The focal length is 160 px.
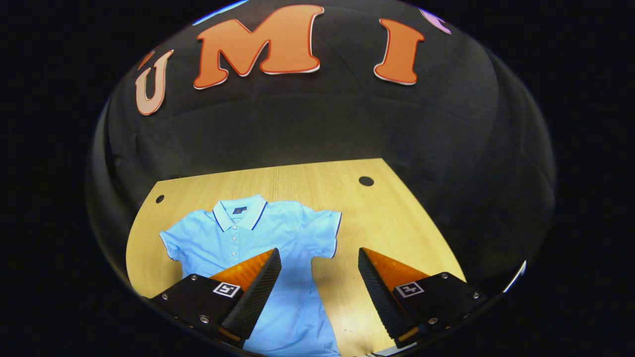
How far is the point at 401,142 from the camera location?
553 millimetres

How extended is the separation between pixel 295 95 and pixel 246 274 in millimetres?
436

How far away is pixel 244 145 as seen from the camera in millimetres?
467

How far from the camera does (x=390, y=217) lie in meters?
0.390

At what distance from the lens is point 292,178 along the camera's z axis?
515 millimetres

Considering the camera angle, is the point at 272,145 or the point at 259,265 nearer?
the point at 259,265

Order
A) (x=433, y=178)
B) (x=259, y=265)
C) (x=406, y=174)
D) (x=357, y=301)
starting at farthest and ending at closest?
(x=406, y=174) > (x=433, y=178) > (x=357, y=301) > (x=259, y=265)

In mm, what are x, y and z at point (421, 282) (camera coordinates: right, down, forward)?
(64, 70, 64)

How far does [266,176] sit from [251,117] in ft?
0.755

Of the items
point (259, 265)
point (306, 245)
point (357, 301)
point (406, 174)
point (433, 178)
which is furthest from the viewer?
point (406, 174)

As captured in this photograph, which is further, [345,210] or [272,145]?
[272,145]

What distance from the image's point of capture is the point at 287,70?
0.968 ft

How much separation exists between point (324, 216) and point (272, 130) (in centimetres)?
32.0

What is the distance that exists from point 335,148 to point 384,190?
231mm

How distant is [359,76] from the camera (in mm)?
330

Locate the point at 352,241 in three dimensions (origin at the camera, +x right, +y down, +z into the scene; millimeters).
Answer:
(79, 152, 341)

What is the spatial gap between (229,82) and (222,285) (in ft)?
1.513

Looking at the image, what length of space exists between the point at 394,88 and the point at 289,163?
460mm

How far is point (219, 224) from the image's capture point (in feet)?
1.174

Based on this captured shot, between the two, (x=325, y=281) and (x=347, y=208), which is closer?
(x=325, y=281)

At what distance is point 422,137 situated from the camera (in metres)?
0.504

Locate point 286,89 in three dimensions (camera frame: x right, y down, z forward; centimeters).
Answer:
(-8.1, -27.6, 34.4)

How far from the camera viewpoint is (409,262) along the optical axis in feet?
0.929
